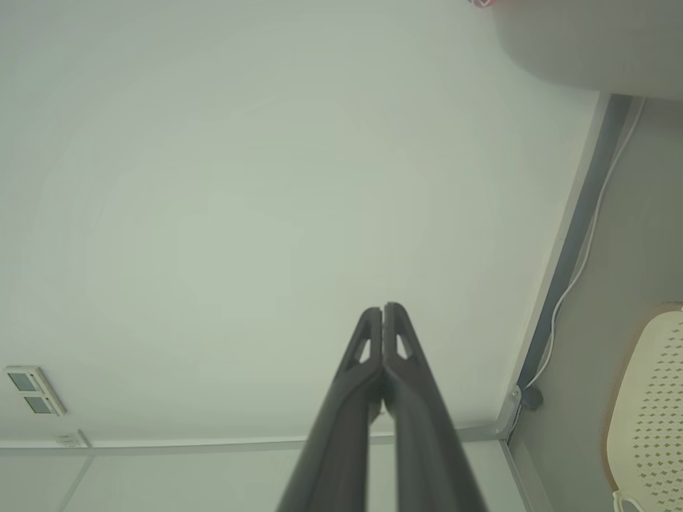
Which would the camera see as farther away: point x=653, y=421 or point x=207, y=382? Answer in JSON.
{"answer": "point x=207, y=382"}
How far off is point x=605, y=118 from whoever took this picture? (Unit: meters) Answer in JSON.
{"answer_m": 0.627}
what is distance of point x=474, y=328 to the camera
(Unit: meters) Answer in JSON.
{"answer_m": 0.855}
